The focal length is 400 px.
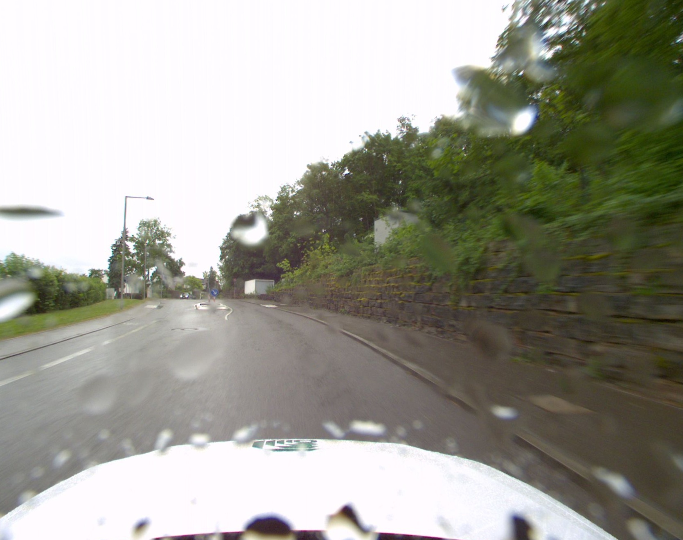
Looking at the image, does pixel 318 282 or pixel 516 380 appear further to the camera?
pixel 318 282

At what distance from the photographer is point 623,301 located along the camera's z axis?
6484 millimetres

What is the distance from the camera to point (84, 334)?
1287 cm

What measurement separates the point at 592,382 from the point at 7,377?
382 inches

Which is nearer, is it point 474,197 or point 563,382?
point 563,382

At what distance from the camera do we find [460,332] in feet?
37.4

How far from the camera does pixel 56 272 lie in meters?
25.4

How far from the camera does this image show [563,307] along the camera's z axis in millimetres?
7847

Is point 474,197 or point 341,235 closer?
point 474,197

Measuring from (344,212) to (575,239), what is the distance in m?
44.9

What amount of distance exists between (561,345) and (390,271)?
37.6 feet

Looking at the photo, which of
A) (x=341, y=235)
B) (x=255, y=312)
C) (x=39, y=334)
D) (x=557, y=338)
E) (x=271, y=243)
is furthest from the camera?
(x=341, y=235)

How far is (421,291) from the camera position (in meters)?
15.0

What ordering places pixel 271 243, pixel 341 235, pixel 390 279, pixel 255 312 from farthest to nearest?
pixel 341 235, pixel 271 243, pixel 255 312, pixel 390 279

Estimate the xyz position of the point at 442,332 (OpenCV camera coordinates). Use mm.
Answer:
(2873, 1865, 12404)

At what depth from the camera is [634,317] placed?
640 centimetres

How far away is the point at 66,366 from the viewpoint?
24.5 ft

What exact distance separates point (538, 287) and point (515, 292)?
73 centimetres

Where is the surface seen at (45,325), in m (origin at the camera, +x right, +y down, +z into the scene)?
(-11.84, 2.18, 14.09)

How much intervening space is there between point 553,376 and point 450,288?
5.62 meters

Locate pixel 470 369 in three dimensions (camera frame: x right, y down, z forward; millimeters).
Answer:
(2200, 1759, 7414)

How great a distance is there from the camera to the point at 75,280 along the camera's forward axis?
98.7 ft

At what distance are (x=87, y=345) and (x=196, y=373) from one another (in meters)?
5.82
